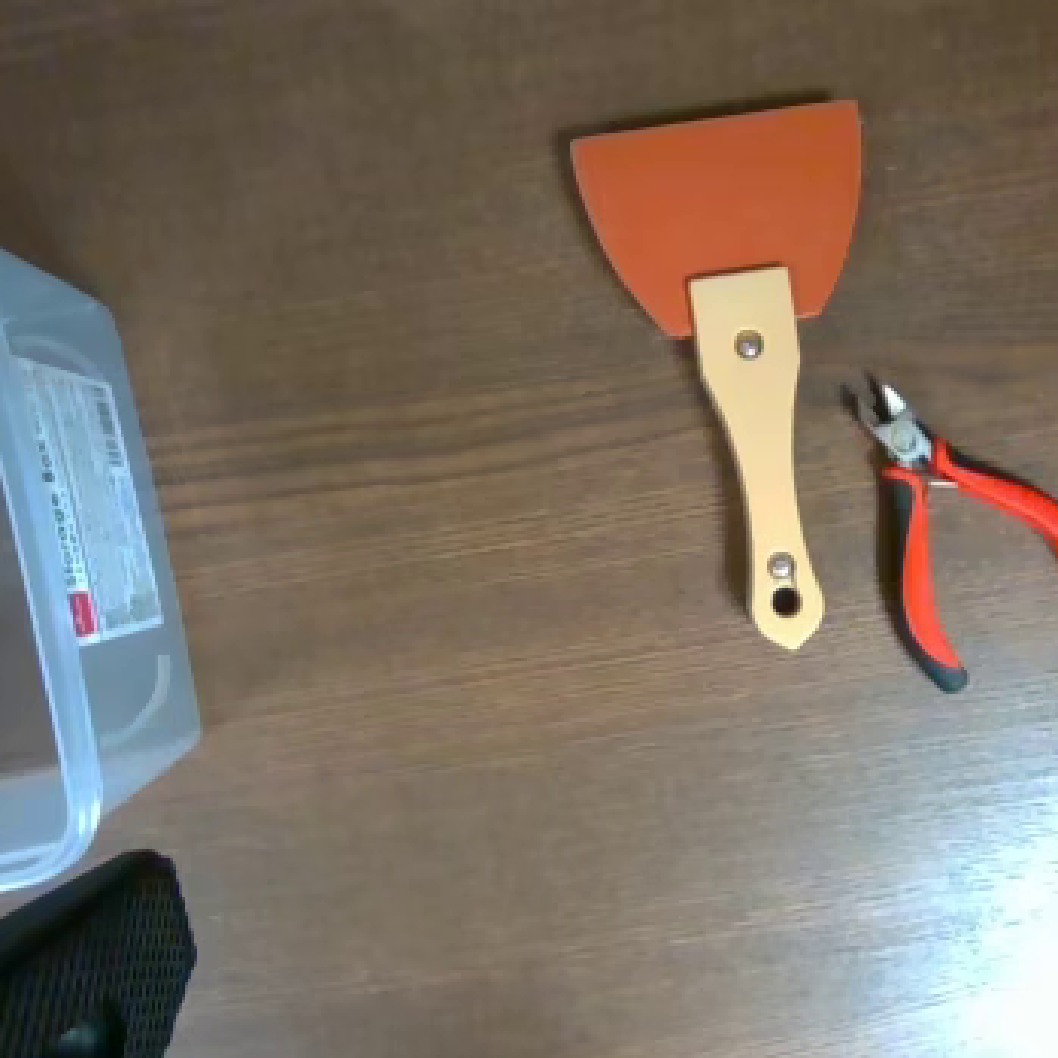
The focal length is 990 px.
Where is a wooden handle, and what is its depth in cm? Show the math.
Pixel: (738, 304)
Endpoints: (739, 273), (781, 647)
Span in the image = √((781 - 739)² + (647 - 273)²) = 376 px
Actual span ≈ 12.8 cm
Distance from the camera = focal length · actual span / span in the image = 990 · 12.8 / 376 = 33.7 cm
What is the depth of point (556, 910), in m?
0.357
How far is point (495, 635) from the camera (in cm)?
35.3
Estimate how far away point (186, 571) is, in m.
0.349
